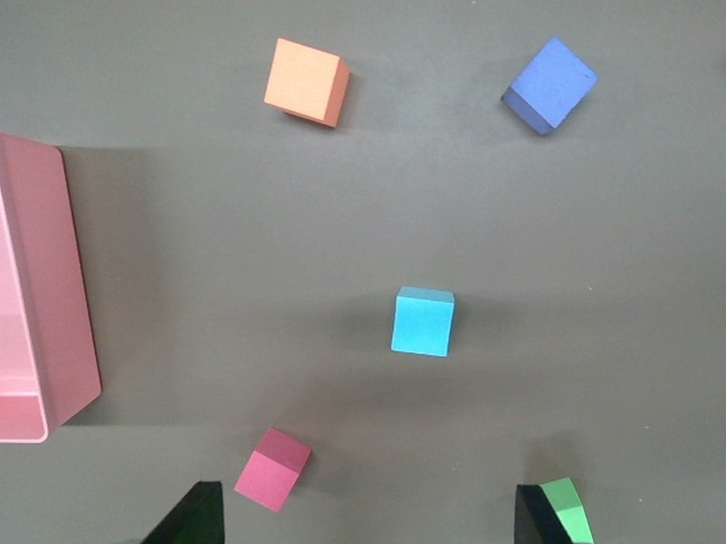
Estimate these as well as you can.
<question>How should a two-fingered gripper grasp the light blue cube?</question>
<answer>By two opposite side faces</answer>
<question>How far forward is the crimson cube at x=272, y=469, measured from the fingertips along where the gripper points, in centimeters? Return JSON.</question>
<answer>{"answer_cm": 38.1}</answer>
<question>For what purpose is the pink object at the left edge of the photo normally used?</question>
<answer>Holding or storing items</answer>
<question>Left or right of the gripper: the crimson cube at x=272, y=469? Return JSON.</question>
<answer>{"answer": "left"}</answer>
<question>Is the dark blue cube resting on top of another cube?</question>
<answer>No, it is not.</answer>
